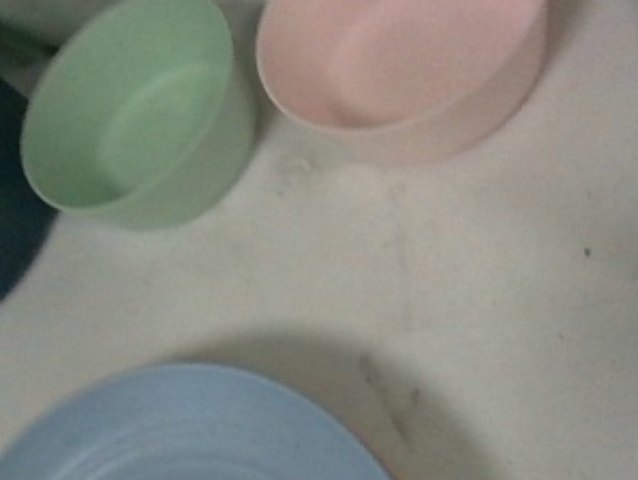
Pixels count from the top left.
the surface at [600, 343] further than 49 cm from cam No.
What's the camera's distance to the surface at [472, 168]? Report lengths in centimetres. 35 cm.
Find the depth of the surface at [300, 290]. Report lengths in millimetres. 358 mm.
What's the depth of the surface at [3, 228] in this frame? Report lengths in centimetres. 41 cm.
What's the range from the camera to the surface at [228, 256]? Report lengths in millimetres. 382 mm.
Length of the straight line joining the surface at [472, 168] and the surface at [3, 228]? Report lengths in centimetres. 22 cm.
